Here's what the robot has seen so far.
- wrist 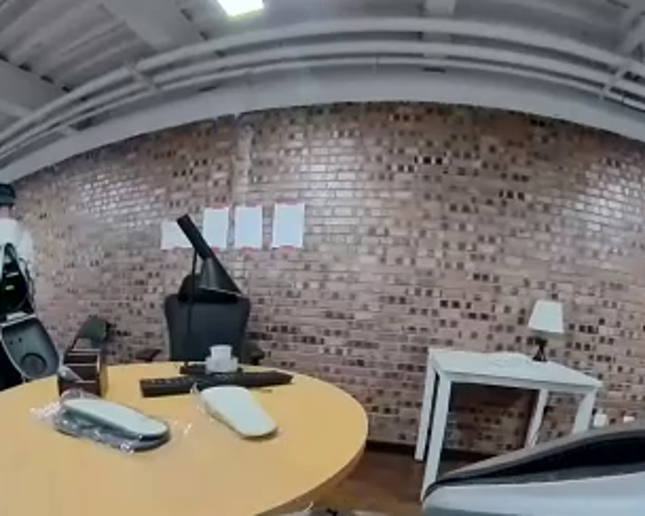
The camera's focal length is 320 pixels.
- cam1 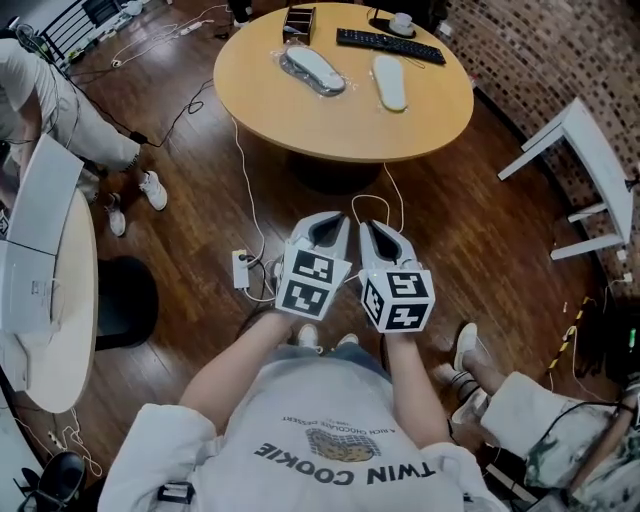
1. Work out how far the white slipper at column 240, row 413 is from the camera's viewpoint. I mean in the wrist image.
about 56cm
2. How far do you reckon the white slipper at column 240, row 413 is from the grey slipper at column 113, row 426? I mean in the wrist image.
about 24cm
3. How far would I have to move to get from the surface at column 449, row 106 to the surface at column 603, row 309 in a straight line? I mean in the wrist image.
about 170cm
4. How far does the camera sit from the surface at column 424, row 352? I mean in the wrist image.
about 192cm
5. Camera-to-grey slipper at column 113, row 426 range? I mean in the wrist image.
about 45cm
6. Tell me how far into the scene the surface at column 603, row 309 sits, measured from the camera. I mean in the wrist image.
about 171cm
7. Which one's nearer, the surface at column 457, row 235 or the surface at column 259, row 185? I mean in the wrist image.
the surface at column 457, row 235
